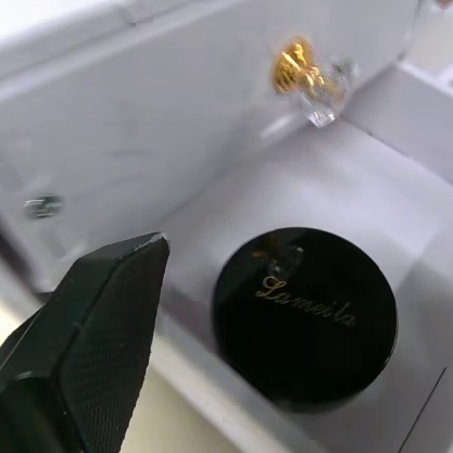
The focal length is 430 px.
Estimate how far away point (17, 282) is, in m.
0.087
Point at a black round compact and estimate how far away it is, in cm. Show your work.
Position in the image: (304, 318)
Edge pixels: (238, 250), (371, 383)
Size in pixels = √((371 - 238)² + (383 - 250)²) = 188 px
Actual size ≈ 4.2 cm
Depth = focal length · actual size / size in pixels = 430 · 4.2 / 188 = 9.6 cm
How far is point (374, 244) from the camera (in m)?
0.172
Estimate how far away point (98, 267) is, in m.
0.066
